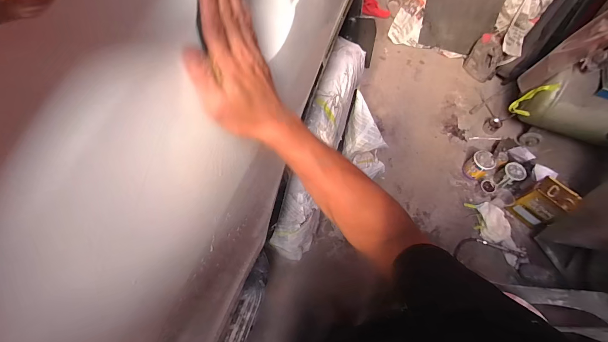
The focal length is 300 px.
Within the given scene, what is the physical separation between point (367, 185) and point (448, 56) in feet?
7.031

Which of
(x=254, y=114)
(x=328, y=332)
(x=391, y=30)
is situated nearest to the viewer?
(x=254, y=114)

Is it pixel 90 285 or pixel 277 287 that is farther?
pixel 277 287

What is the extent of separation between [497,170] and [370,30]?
44.24 inches

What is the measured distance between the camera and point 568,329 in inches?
41.90

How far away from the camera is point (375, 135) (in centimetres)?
138.0

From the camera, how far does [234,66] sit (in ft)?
0.970

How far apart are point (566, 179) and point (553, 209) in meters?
1.113

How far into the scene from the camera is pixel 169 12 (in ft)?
0.855

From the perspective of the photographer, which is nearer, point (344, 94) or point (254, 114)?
point (254, 114)

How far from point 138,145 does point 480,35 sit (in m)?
2.337

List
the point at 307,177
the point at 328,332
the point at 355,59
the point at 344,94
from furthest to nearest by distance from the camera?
the point at 328,332 → the point at 355,59 → the point at 344,94 → the point at 307,177

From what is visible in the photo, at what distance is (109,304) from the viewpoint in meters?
0.264

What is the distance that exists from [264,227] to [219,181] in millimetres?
386

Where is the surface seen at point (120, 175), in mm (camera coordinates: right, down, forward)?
(-156, 4, 251)

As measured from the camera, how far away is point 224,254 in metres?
0.481

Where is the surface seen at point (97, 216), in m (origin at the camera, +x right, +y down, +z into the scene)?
(-0.169, 0.037, 0.242)

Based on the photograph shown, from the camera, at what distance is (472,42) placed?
203.3 centimetres

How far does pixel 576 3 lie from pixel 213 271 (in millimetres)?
2301

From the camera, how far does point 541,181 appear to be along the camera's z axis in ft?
4.814

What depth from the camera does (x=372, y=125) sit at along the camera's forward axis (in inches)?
52.54

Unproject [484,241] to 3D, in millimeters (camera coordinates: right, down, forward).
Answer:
(943, 367, 1545)
